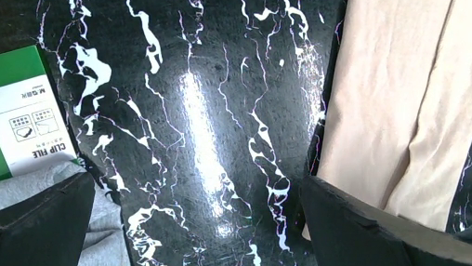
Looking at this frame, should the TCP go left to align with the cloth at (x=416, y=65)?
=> No.
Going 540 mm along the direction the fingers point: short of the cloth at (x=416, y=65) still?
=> No.
